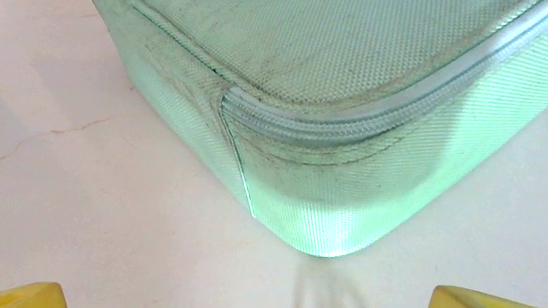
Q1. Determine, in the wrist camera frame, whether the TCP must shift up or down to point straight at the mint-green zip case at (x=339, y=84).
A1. up

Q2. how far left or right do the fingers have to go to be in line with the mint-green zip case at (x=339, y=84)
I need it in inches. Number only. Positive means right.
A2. 1.1

